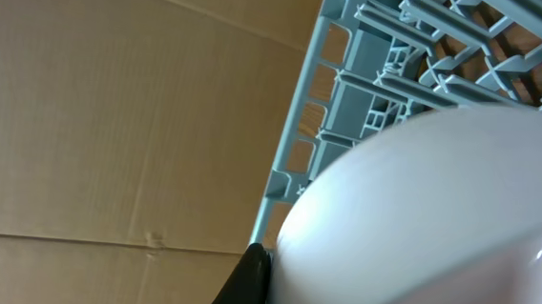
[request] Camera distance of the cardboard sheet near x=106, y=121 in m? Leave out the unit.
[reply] 0.434
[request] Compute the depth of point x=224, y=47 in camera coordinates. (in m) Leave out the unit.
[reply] 0.459
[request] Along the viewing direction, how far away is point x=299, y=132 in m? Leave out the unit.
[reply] 0.320
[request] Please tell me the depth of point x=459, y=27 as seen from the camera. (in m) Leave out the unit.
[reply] 0.218
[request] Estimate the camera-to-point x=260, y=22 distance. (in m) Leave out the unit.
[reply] 0.466
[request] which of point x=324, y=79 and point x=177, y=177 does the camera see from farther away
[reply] point x=177, y=177
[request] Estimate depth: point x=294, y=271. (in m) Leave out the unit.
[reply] 0.072
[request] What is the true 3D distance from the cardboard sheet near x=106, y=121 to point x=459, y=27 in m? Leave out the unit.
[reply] 0.428
